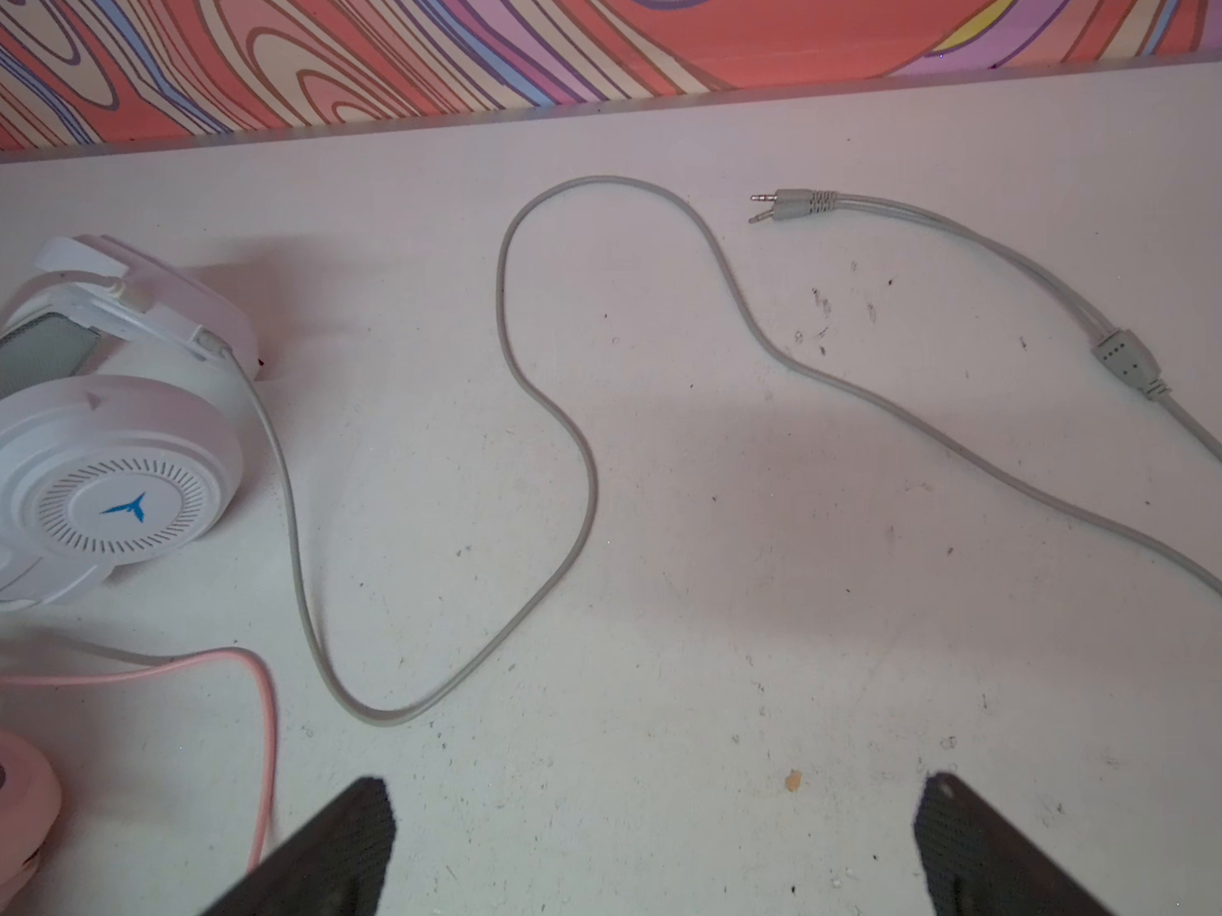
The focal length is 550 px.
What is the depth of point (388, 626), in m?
0.28
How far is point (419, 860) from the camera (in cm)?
23.7
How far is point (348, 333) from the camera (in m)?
0.35
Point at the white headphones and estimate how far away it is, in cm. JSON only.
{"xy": [90, 470], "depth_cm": 24.3}
